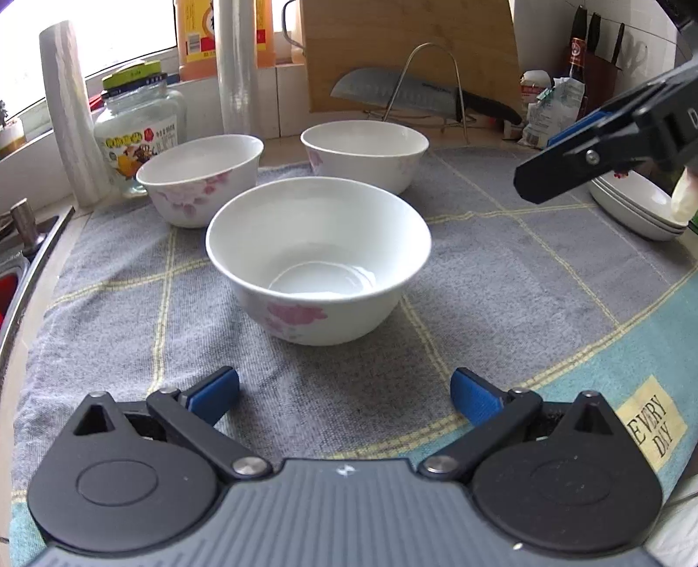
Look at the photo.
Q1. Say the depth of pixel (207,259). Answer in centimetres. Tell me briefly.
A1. That's 21.5 cm.

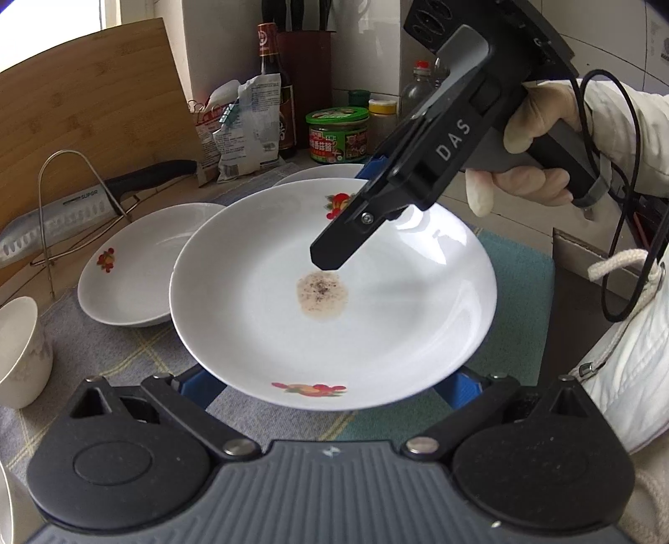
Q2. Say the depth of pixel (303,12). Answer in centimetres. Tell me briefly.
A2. That's 44.3 cm.

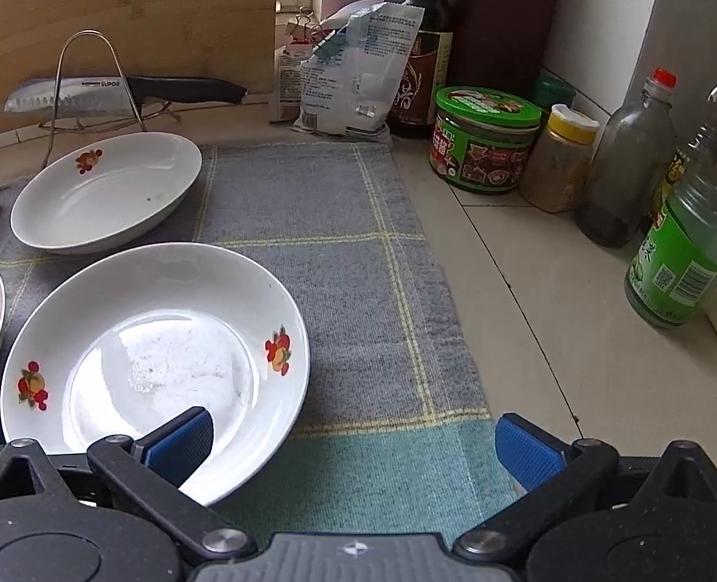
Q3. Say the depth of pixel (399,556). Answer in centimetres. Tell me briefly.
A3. That's 5.2 cm.

